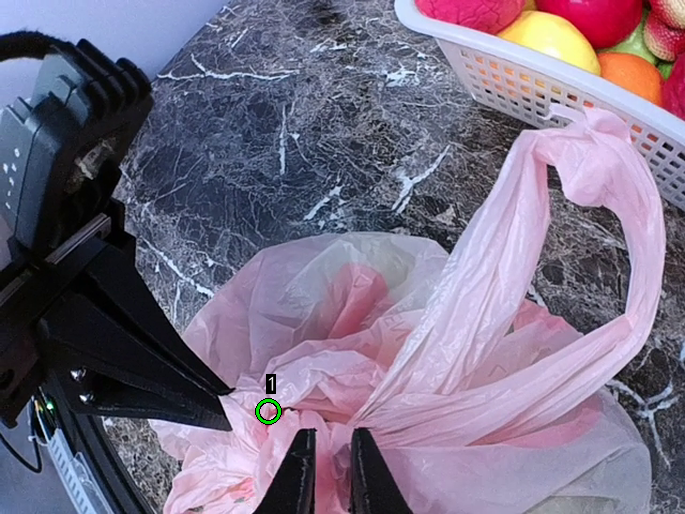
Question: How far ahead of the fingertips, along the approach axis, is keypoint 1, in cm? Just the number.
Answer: 2.1

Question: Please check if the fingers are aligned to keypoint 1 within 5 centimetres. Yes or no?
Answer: yes

